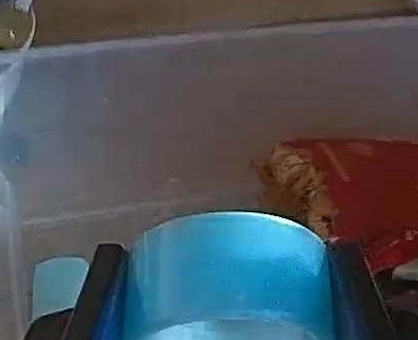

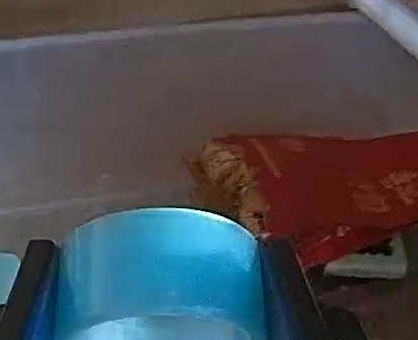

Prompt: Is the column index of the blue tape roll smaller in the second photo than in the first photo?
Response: yes

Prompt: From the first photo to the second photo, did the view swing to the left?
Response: no

